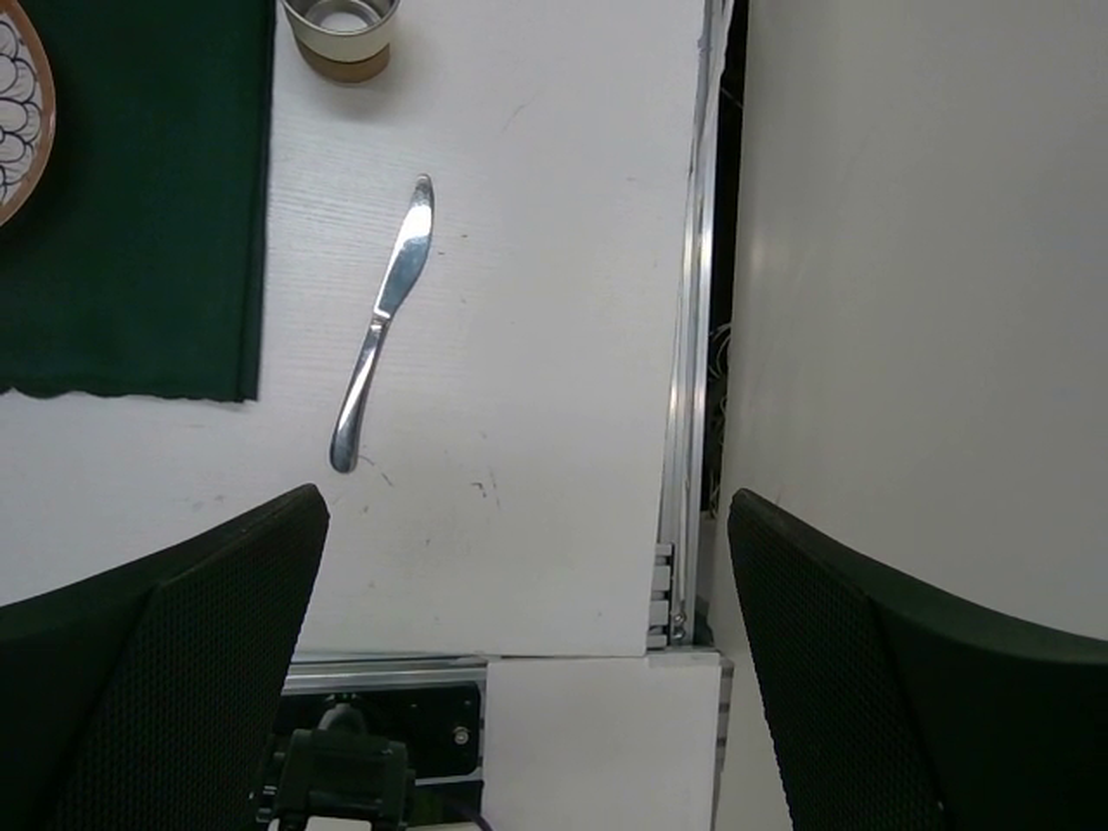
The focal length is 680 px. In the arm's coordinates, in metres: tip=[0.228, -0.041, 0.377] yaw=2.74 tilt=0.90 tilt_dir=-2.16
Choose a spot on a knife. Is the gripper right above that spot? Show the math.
Knife: at (412, 243)
Going straight down, the gripper lands at: (431, 444)
Gap right in the picture ≈ -0.015 m
Gap up in the picture ≈ 0.148 m
Picture right, in the arm's axes = (cos(yaw), sin(yaw)) = (cos(2.74), sin(2.74)) = (-0.920, 0.391)
Picture up, in the arm's axes = (-sin(yaw), cos(yaw)) = (-0.391, -0.920)
Move = gap right × picture right + gap up × picture up = -0.015 × (-0.920, 0.391) + 0.148 × (-0.391, -0.920) = (-0.044, -0.142) m
Target = tip + move = (0.228, -0.041) + (-0.044, -0.142) = (0.184, -0.183) m
Length of the move = √((-0.044)² + (-0.142)²) = 0.149 m
Lined up (within 0.02 m)? 0.149 ≥ 0.02, so no
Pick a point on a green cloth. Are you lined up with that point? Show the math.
Green cloth: at (132, 258)
Going straight down, the gripper lands at: (431, 444)
Gap right in the picture ≈ -0.201 m
Gap up in the picture ≈ 0.124 m
Picture right, in the arm's axes = (cos(yaw), sin(yaw)) = (cos(2.74), sin(2.74)) = (-0.920, 0.391)
Picture up, in the arm's axes = (-sin(yaw), cos(yaw)) = (-0.391, -0.920)
Move = gap right × picture right + gap up × picture up = -0.201 × (-0.920, 0.391) + 0.124 × (-0.391, -0.920) = (0.136, -0.193) m
Target = tip + move = (0.228, -0.041) + (0.136, -0.193) = (0.364, -0.234) m
Length of the move = √(0.136² + (-0.193)²) = 0.236 m
Lined up (within 0.02 m)? 0.236 ≥ 0.02, so no
